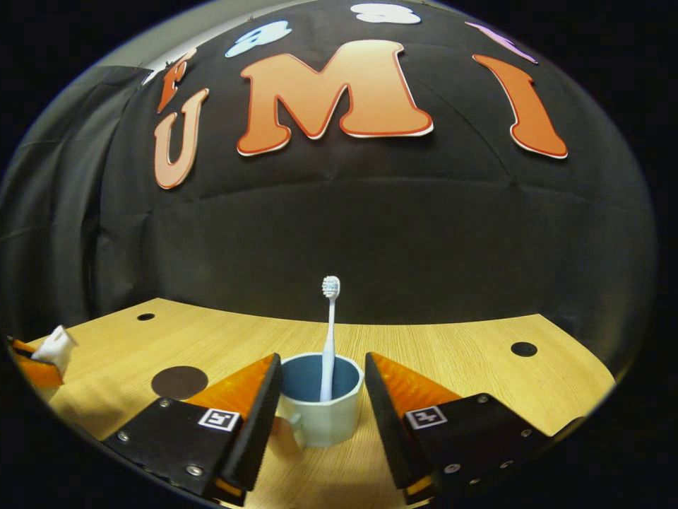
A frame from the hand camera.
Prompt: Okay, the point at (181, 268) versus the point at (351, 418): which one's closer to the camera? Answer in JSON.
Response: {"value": "point at (351, 418)"}

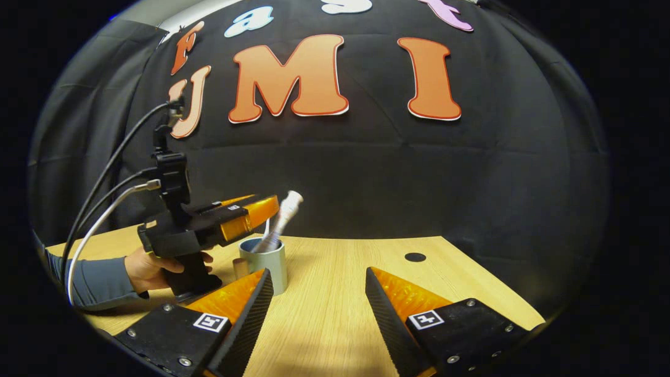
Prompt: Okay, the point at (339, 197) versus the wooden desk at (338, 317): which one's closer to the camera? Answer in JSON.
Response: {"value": "wooden desk at (338, 317)"}

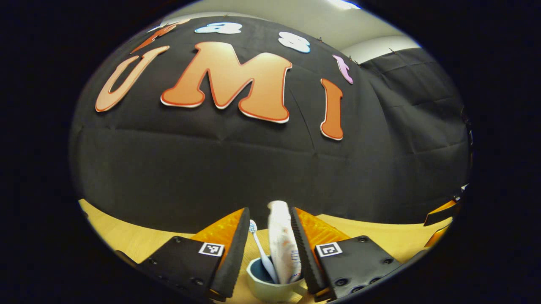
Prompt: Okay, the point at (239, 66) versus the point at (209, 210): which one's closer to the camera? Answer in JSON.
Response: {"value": "point at (209, 210)"}

